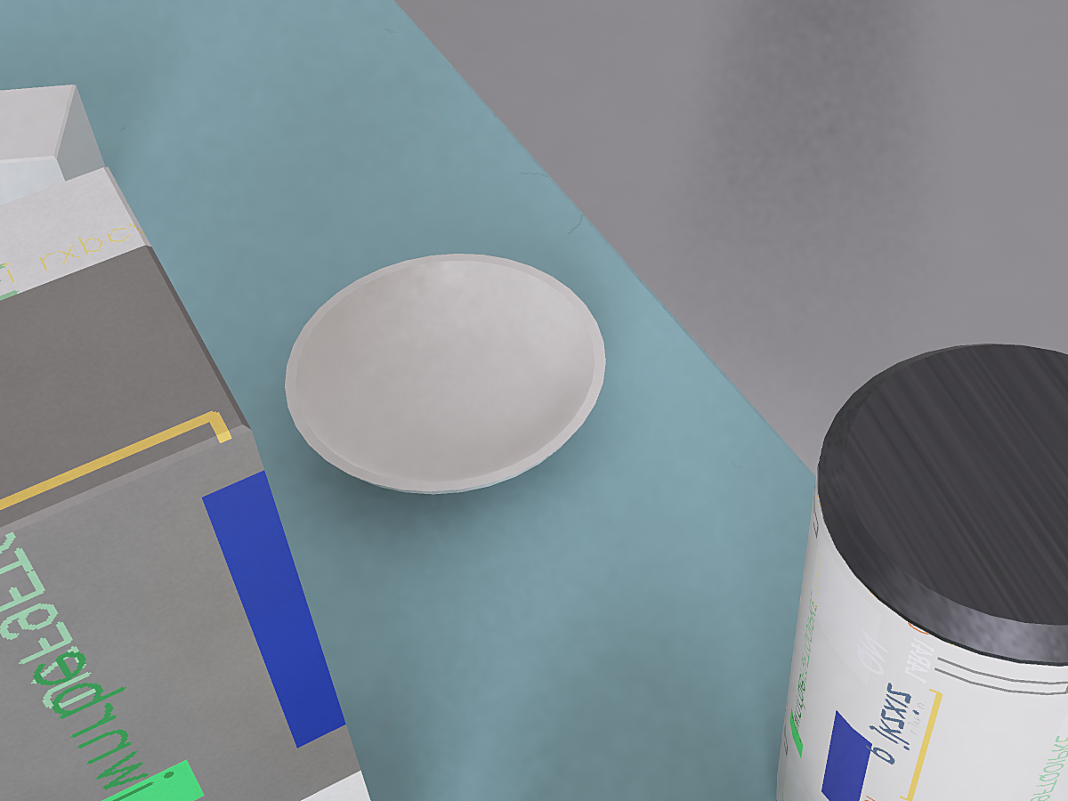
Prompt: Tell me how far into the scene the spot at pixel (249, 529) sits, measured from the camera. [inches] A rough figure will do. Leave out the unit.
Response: 8

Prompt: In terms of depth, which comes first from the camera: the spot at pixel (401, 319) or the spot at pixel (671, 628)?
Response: spot at pixel (671, 628)

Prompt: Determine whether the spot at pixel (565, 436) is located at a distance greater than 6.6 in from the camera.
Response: Yes

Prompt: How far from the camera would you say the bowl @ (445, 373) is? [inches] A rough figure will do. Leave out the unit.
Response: 17

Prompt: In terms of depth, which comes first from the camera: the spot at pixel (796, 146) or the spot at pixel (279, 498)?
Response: spot at pixel (279, 498)

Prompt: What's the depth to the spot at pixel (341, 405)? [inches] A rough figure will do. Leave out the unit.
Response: 16

